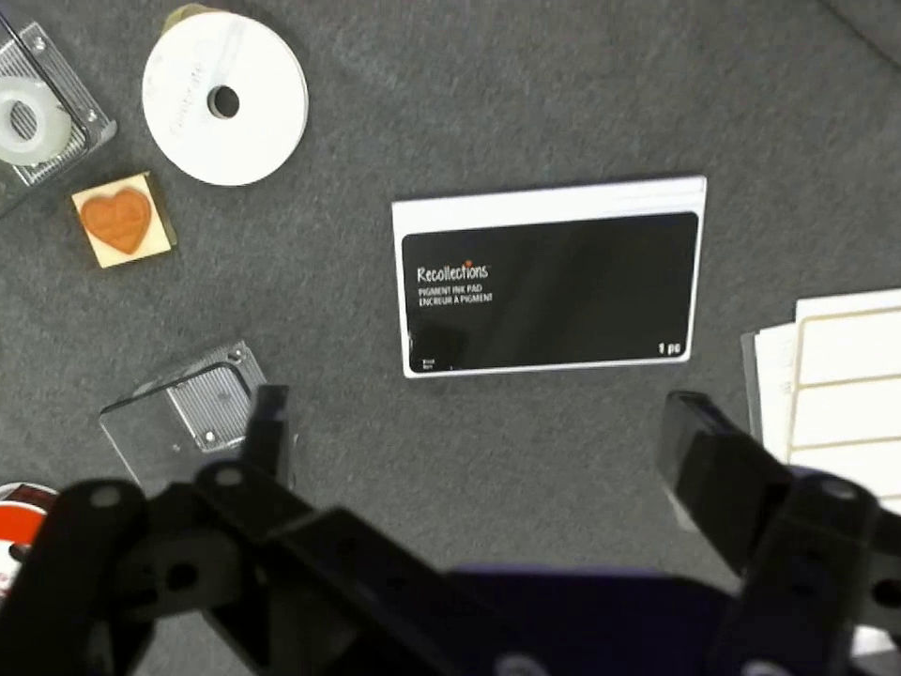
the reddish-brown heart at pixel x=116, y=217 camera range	44.7 cm.
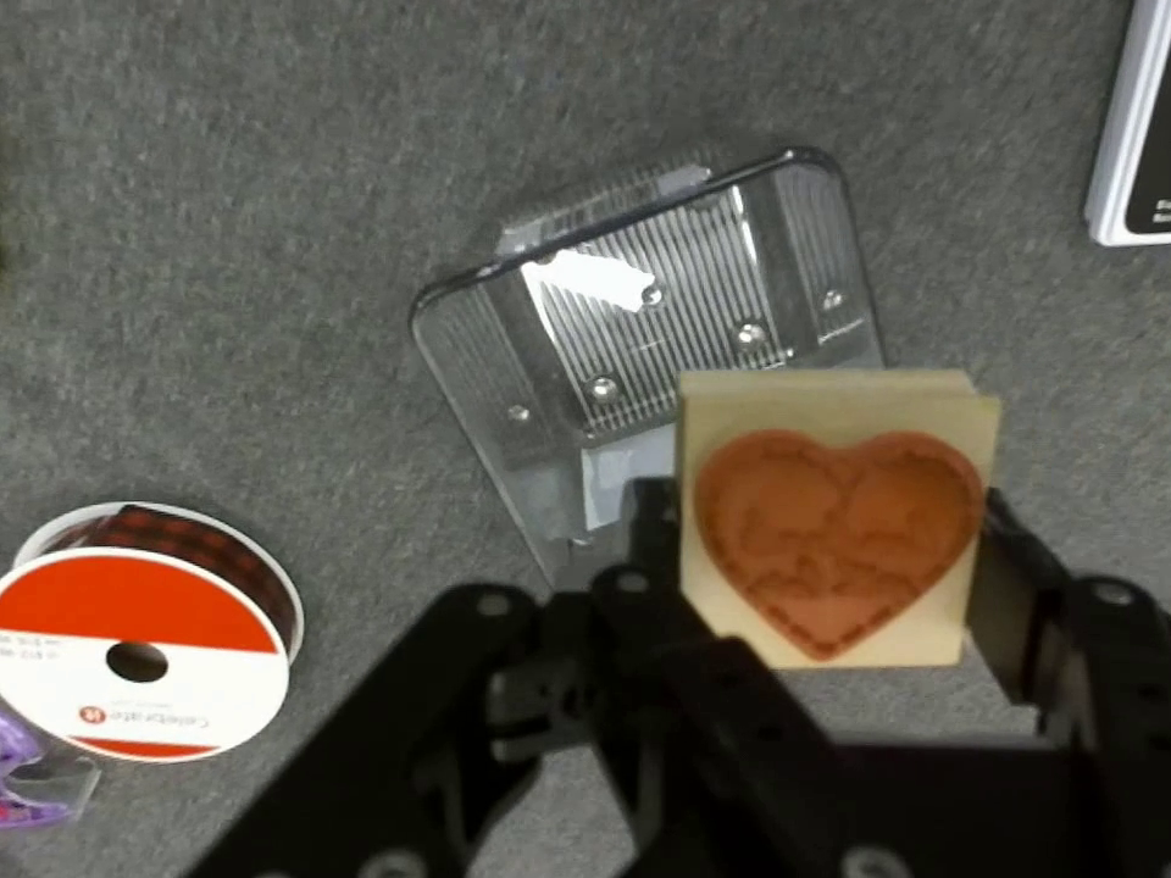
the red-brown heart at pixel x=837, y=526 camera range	14.3 cm.
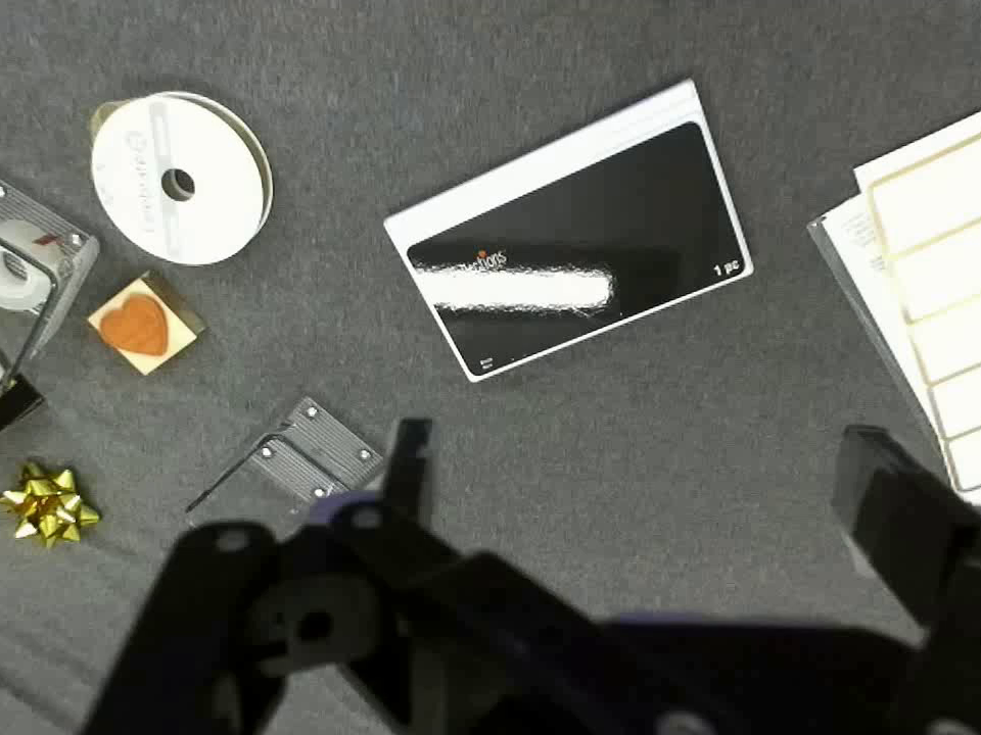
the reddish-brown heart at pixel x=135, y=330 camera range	48.7 cm.
